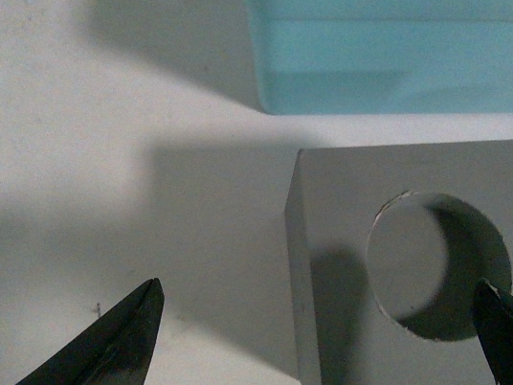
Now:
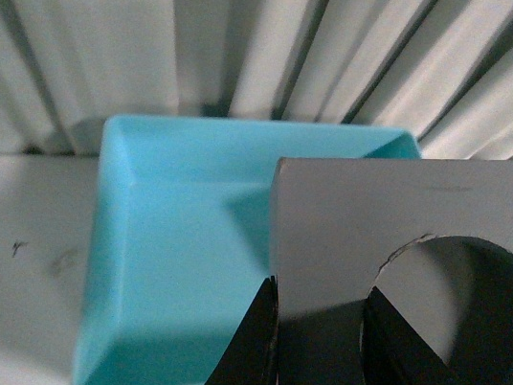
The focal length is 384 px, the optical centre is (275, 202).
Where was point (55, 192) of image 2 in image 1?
out of view
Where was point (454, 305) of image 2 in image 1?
moved
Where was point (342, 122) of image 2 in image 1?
out of view
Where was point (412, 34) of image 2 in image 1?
out of view
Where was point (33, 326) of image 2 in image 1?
[148, 28]
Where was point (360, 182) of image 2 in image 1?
moved
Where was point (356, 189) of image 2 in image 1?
moved
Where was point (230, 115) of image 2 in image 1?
out of view
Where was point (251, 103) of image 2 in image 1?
out of view
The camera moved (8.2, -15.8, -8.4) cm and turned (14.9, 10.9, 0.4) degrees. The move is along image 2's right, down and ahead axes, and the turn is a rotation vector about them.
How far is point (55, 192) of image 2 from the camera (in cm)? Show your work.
Same point in image 1: out of view, so can't triangulate
Depth by eye ≈ 40.4 cm
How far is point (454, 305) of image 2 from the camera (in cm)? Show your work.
Same point in image 1: it moved, so can't triangulate
Depth by eye ≈ 10.6 cm
